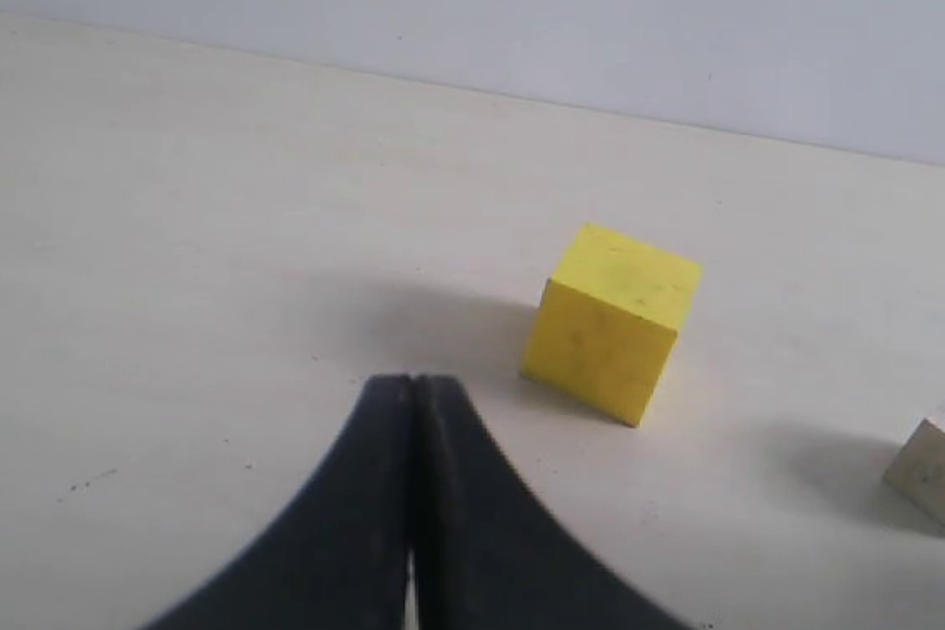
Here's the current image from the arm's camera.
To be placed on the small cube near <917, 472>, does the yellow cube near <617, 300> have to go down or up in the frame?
Down.

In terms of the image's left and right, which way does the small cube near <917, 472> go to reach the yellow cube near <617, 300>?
Left.

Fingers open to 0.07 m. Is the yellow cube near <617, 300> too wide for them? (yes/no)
No.

